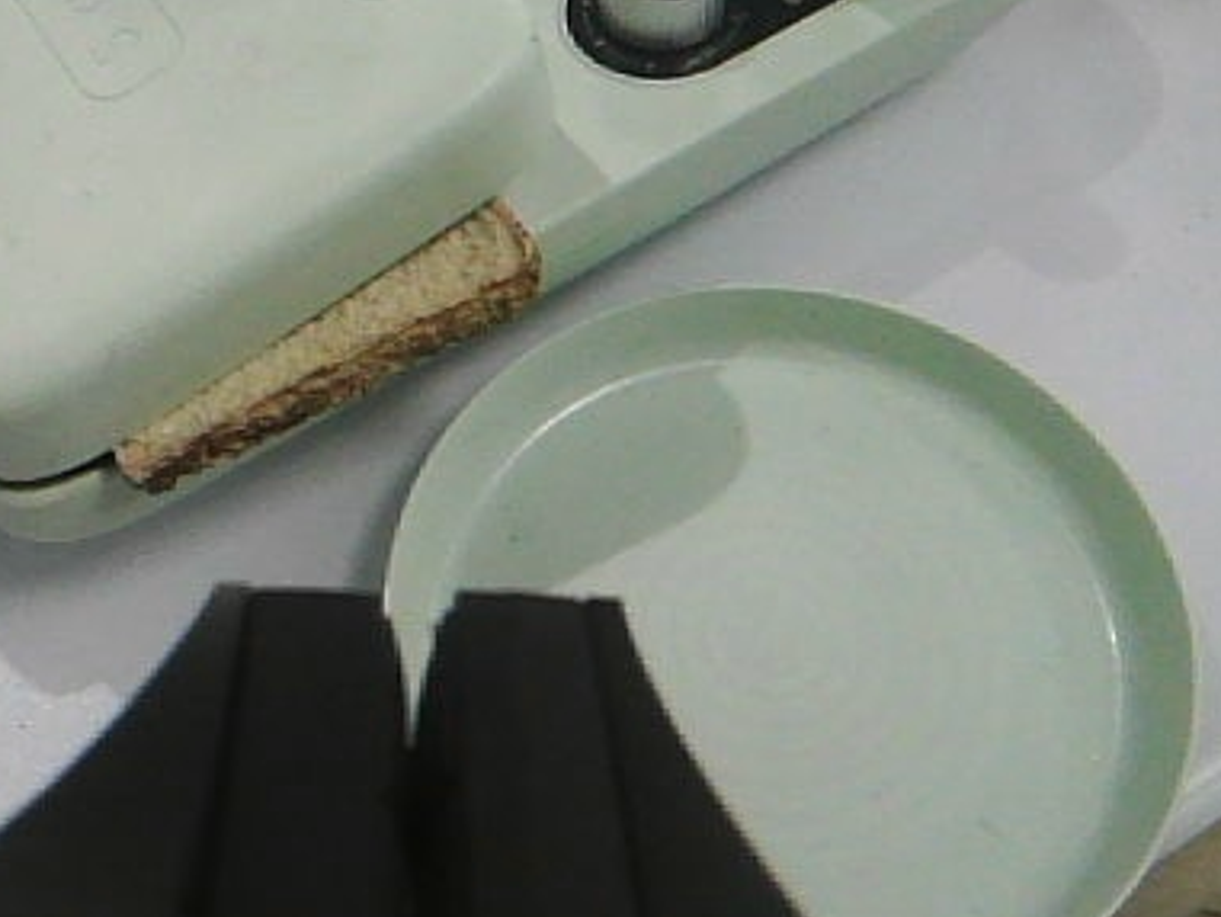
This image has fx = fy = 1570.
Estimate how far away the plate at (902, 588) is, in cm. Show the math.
Actual size ≈ 18.1 cm
Edges: (504, 373), (1154, 841)
Size in pixels = √((1154 − 504)² + (841 − 373)²) = 801 px
Depth = focal length × actual size ÷ size in pixels = 1570 × 18.1 ÷ 801 = 35.5 cm
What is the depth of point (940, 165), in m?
0.46
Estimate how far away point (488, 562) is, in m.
0.40
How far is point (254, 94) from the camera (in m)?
0.35
